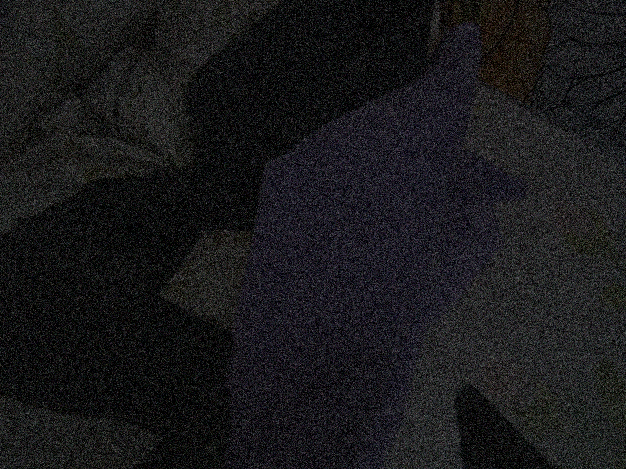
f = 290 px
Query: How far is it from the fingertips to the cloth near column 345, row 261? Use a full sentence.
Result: The cloth near column 345, row 261 is located 0.057 m from the end effector's fingertips.
